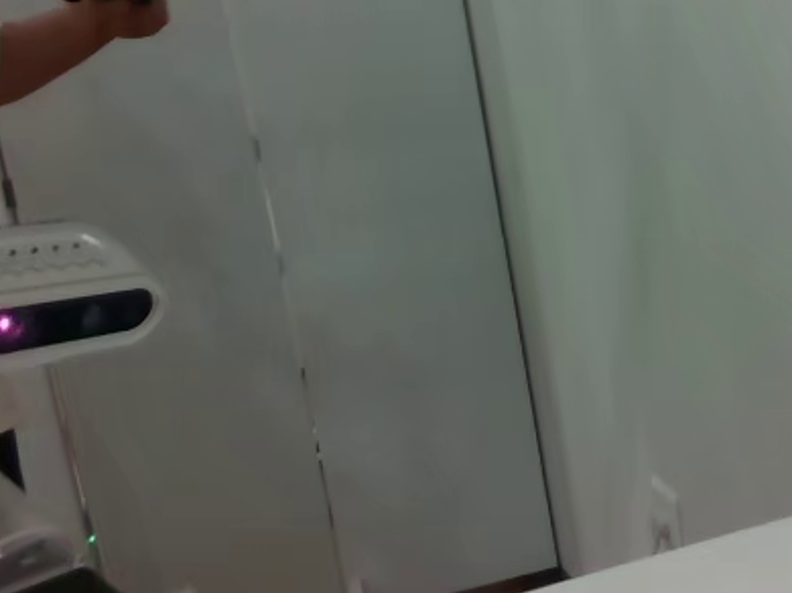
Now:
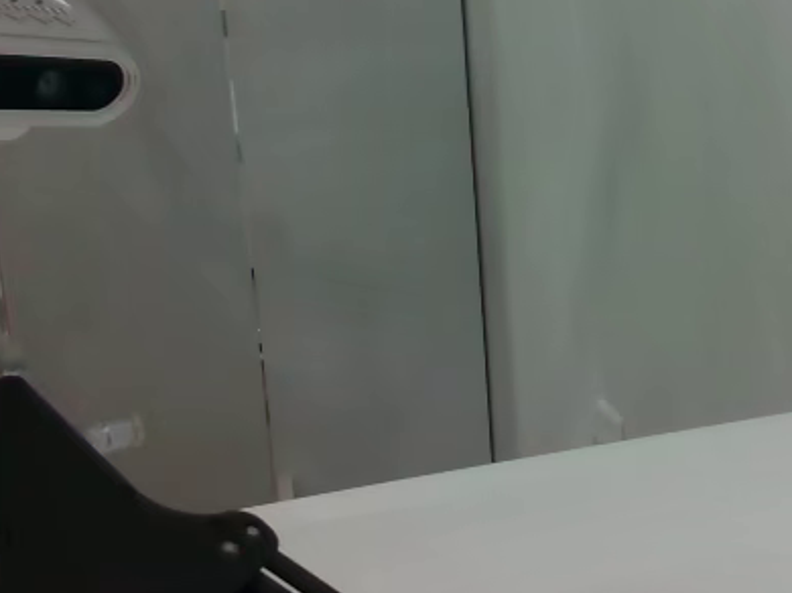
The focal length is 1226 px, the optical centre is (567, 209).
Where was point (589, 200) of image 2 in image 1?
[620, 285]
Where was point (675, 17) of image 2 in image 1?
[680, 109]
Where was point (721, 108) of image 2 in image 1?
[733, 194]
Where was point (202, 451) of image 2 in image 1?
[271, 563]
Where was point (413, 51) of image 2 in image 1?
[439, 153]
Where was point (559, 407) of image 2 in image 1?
[613, 488]
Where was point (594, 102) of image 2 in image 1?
[614, 192]
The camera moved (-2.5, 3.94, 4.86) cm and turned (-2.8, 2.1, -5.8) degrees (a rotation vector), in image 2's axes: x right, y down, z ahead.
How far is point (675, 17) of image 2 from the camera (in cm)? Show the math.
In image 1: (680, 109)
Lens distortion: small
Corrected for the turn = (680, 109) rotated by (2.8, -2.1, 5.8) degrees = (648, 59)
Shift in y = 59 - 17 = 42 px
Pixels from centre = 59 - 209 = -150 px
Depth = (focal length × move down - pixels from centre × move ahead) / shift = (1226 × 3.94 - (-150) × 4.86) / 42 = (4830.44 - (-729)) / 42 = 5559.44 / 42 = 132.4 cm
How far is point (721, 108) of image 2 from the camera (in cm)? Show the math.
In image 1: (733, 194)
Lens distortion: small
Corrected for the turn = (733, 194) rotated by (2.8, -2.1, 5.8) degrees = (691, 149)
Shift in y = 149 - 108 = 41 px
Pixels from centre = 149 - 209 = -60 px
Depth = (focal length × move down - pixels from centre × move ahead) / shift = (1226 × 3.94 - (-60) × 4.86) / 41 = (4830.44 - (-291.6)) / 41 = 5122.04 / 41 = 124.9 cm
